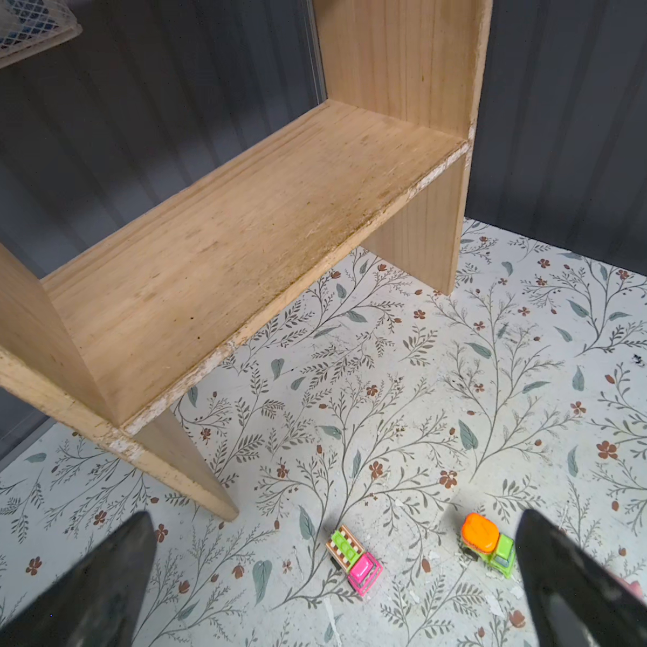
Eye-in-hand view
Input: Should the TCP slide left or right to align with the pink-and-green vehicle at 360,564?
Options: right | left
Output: right
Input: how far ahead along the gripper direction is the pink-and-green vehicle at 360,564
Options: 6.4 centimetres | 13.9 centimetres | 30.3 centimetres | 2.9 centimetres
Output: 13.9 centimetres
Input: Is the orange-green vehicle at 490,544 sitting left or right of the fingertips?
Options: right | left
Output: right
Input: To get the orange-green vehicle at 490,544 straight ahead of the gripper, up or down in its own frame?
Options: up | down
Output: down
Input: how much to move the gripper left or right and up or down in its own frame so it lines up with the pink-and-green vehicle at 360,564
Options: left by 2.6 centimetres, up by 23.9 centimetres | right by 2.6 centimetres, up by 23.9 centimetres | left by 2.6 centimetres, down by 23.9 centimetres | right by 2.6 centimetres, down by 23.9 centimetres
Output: right by 2.6 centimetres, down by 23.9 centimetres
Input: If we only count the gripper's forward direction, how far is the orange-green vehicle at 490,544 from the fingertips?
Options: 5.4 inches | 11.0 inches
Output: 5.4 inches
